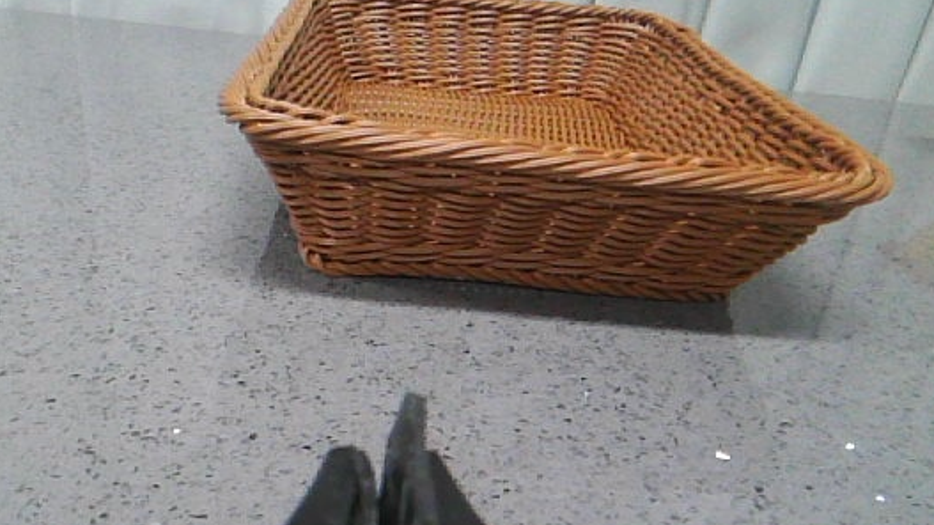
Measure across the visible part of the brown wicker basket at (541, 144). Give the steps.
True span ≈ 22.7 cm
Edges: (236, 121), (885, 169)
Span in pixels = √((885 − 236)² + (169 − 121)²) = 651 px
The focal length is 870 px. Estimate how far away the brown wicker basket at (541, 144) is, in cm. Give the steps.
Distance from the camera = focal length × true span ÷ span in pixels = 870 × 22.7 ÷ 651 = 30.3 cm
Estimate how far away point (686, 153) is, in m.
0.440
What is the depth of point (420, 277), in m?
0.344
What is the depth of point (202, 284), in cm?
32.2
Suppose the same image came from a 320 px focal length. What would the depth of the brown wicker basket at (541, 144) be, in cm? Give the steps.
Distance from the camera = focal length × true span ÷ span in pixels = 320 × 22.7 ÷ 651 = 11.2 cm
